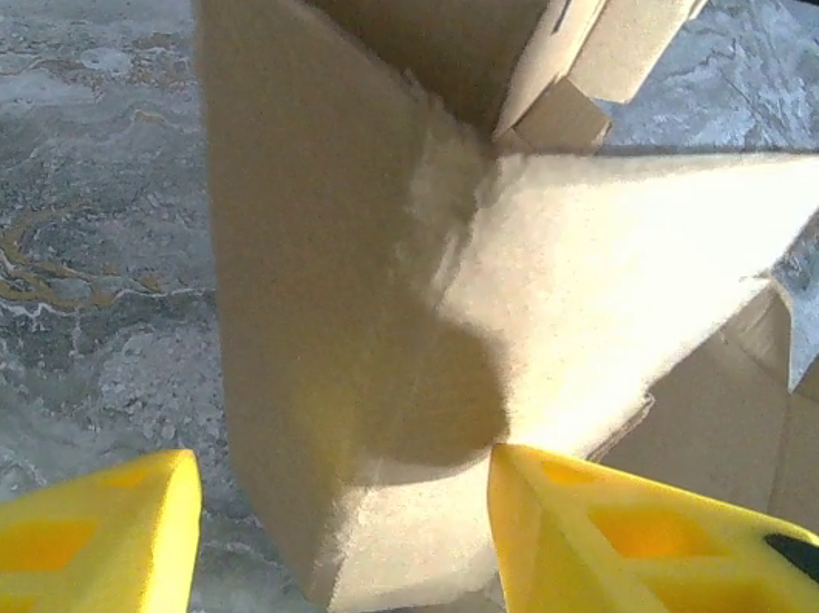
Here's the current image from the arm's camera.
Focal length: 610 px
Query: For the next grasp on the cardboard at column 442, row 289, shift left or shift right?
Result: Right
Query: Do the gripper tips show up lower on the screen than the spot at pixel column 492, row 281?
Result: Yes
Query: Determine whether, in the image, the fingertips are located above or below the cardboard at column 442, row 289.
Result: Below
